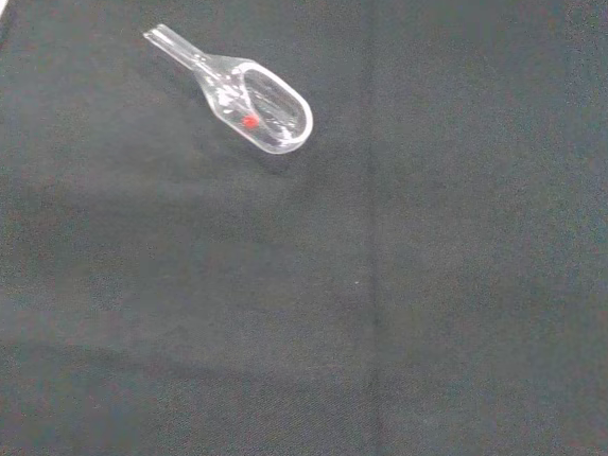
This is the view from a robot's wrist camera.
Pick the nearer of the spot at (483, 37) and the spot at (7, 85).
Options: the spot at (483, 37) | the spot at (7, 85)
Answer: the spot at (7, 85)
Find which of the spot at (582, 293) and the spot at (41, 186) lies farther from the camera.
Options: the spot at (41, 186) | the spot at (582, 293)
Answer: the spot at (582, 293)
So how far away from us is the spot at (314, 217) in this picture?
Options: 700 mm | 333 mm
Answer: 333 mm
How far is the spot at (72, 172) to the spot at (582, 293)?
Options: 860 mm | 151 mm | 270 mm | 482 mm
Answer: 270 mm
What distance is the spot at (0, 220) from the camera at?
Options: 169 mm | 495 mm | 289 mm | 847 mm
Answer: 289 mm
Give the depth of the spot at (72, 172) relative to the camera.
Options: 137 mm | 206 mm | 311 mm
Answer: 311 mm
